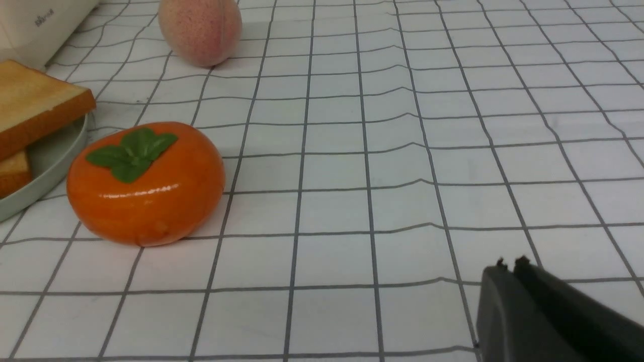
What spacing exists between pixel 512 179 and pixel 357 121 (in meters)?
0.126

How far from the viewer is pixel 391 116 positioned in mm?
367

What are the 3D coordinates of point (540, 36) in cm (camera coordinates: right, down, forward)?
(20.4, -15.0, 44.8)

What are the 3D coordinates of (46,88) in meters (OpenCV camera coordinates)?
(-0.223, -0.079, 0.358)

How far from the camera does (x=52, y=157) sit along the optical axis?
34.6 centimetres

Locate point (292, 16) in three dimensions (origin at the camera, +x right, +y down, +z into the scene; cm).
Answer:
(-4.5, -19.8, 52.4)

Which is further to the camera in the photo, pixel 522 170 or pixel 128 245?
pixel 522 170

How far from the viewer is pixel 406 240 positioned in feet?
0.894

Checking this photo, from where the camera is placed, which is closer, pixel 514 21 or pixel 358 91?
pixel 358 91

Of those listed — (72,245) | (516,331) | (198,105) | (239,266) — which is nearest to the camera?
(516,331)

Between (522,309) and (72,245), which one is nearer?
(522,309)

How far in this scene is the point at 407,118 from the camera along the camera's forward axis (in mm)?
364

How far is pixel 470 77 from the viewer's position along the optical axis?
1.321 ft

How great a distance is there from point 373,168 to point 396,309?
0.114 meters

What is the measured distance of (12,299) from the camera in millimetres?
261

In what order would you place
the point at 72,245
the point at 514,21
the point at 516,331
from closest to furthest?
the point at 516,331 < the point at 72,245 < the point at 514,21

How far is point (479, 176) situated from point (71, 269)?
26.4 centimetres

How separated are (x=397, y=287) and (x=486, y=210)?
82mm

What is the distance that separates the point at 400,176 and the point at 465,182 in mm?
43

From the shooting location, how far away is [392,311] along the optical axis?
23.9cm

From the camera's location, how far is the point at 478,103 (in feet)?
1.222

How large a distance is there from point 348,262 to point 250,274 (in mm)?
57

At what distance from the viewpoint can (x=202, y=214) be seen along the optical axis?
0.265m
